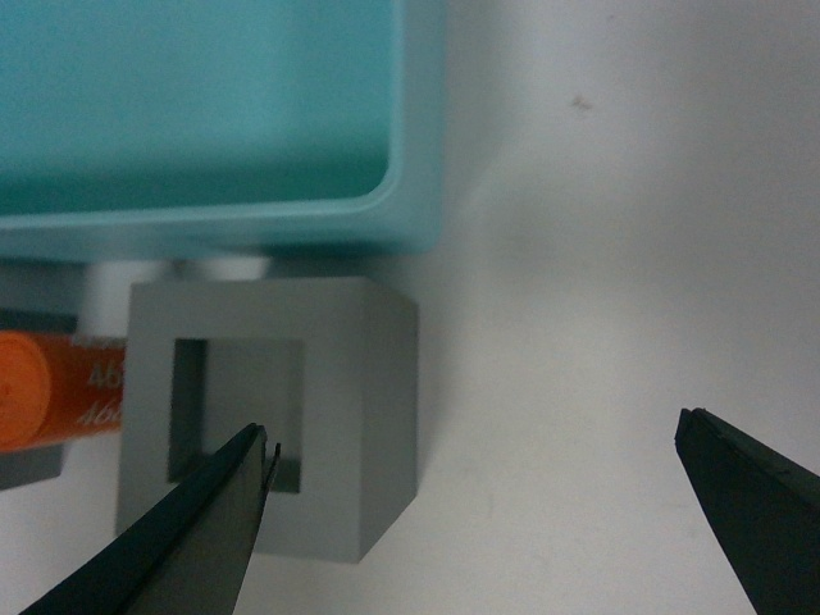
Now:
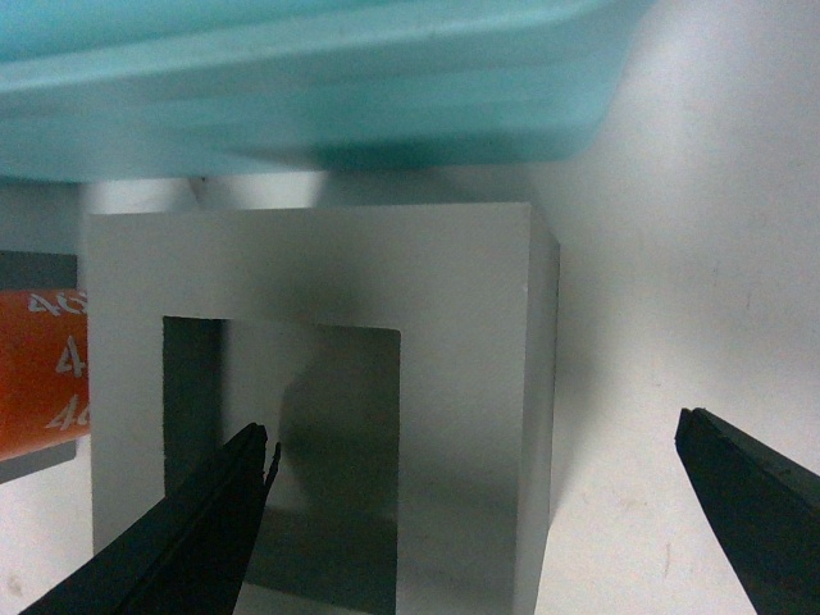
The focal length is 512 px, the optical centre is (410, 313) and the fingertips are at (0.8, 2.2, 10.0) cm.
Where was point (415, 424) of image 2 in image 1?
[312, 398]
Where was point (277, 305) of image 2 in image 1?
[239, 330]
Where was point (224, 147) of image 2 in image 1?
[204, 245]
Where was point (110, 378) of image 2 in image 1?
[139, 375]
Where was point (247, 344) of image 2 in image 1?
[220, 352]
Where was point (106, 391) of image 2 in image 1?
[136, 383]
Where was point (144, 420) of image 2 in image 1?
[159, 400]
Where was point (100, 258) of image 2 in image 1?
[137, 306]
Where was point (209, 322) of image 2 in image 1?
[199, 341]
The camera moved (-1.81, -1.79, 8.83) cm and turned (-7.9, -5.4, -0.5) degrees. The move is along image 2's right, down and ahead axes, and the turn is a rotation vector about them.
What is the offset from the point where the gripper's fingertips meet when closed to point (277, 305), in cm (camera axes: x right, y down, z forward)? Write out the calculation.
In image 1: (239, 330)
Lens distortion: small
Corrected for the turn = (239, 330) rotated by (7.9, 5.4, 0.5) degrees = (291, 258)
Shift in y = 258 − 305 = -47 px
Pixels from centre = 258 − 313 = -55 px
Depth = (focal length × move down − pixels from centre × move ahead) ÷ shift = (512 × (-1.79) − (-55) × 8.83) ÷ (-47) = (-916.48 − (-485.65)) ÷ (-47) = -430.83 ÷ (-47) = 9.2 cm
Right of the camera = (x − centre x) × depth ÷ focal length = (277 − 410) × 9.2 ÷ 512 = -2.4 cm
Down from the camera = (y − centre y) × depth ÷ focal length = (305 − 313) × 9.2 ÷ 512 = -0.1 cm
From the fingertips = (right, down, depth) − fingertips = (-2.4, -0.1, 9.2) − (0.8, 2.2, 10.0) = (-3.2, -2.3, -0.8) cm
Would the fingertips close on that exact spot? no
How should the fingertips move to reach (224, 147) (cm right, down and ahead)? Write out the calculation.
In image 1: (204, 245)
Lens distortion: small
Corrected for the turn = (204, 245) rotated by (7.9, 5.4, 0.5) degrees = (254, 173)
Shift in x = 254 − 224 = 30 px
Pixels from centre = 254 − 410 = -156 px
Depth = (focal length × move right − pixels from centre × move ahead) ÷ shift = (512 × (-1.81) − (-156) × 8.83) ÷ 30 = (-926.72 − (-1377.48)) ÷ 30 = 450.76 ÷ 30 = 15.0 cm
Right of the camera = (x − centre x) × depth ÷ focal length = (224 − 410) × 15.0 ÷ 512 = -5.4 cm
Down from the camera = (y − centre y) × depth ÷ focal length = (147 − 313) × 15.0 ÷ 512 = -4.9 cm
From the fingertips = (right, down, depth) − fingertips = (-5.4, -4.9, 15.0) − (0.8, 2.2, 10.0) = (-6.2, -7.1, 5.0) cm
Would the fingertips close on that exact spot? no
